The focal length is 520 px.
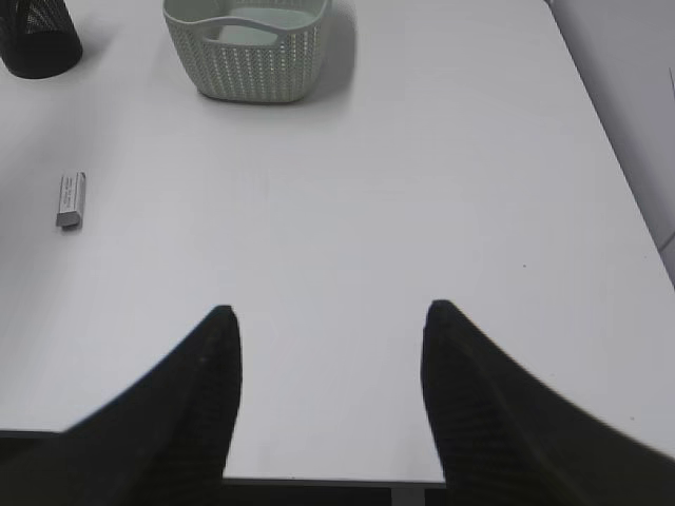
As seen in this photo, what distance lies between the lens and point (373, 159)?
1.546ft

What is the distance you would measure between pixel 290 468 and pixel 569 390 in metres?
0.187

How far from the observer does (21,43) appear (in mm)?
507

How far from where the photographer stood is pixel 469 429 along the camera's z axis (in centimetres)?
8.9

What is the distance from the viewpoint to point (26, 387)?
1.102 ft

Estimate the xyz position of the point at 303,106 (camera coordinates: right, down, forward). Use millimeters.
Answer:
(-36, -126, 514)

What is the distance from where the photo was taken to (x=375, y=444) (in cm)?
31.9

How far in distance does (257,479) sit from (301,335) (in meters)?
0.094

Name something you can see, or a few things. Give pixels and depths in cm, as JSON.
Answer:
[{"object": "sage-green basket", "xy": [248, 47], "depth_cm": 45.6}]

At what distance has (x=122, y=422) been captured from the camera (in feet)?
0.242

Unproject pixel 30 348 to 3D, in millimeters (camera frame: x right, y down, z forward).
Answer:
(-209, 77, 352)

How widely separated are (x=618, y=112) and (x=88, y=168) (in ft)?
1.639

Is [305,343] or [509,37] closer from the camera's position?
[305,343]

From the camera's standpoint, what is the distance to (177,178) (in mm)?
451

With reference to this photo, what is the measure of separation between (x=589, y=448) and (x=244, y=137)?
45.3 cm

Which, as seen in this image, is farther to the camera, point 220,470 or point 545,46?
point 545,46

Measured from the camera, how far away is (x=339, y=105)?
0.516m
